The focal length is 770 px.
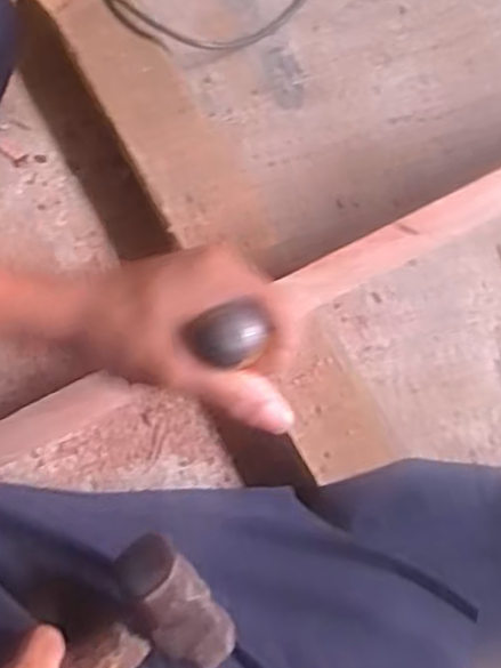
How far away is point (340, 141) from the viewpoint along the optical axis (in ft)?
2.420

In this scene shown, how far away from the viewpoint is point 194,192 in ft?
2.195

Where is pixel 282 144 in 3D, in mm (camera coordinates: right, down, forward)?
(31, -183, 731)

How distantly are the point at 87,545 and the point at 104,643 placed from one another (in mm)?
91

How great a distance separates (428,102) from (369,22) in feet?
0.325

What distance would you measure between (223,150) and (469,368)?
298 millimetres

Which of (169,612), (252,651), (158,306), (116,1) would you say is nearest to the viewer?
(158,306)

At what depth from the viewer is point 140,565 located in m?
0.442

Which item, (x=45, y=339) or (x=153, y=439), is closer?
(x=45, y=339)

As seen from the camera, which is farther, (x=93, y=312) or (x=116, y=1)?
(x=116, y=1)

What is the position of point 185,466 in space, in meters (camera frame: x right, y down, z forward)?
(-0.060, 0.113, 0.706)

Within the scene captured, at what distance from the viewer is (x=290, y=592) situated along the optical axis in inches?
23.02

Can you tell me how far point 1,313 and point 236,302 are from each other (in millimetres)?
116

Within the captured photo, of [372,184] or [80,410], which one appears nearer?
[80,410]

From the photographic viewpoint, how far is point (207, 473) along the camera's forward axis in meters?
0.707

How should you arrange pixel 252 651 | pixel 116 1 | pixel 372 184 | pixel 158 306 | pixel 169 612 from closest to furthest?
pixel 158 306 → pixel 169 612 → pixel 252 651 → pixel 116 1 → pixel 372 184

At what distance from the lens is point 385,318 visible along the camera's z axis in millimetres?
735

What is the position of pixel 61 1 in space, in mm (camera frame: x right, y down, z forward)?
(-175, -309, 670)

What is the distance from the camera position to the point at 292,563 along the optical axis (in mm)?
598

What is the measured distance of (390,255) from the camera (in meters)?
0.581

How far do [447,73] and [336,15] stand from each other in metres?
0.123

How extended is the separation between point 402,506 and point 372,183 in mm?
286

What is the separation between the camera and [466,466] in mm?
710
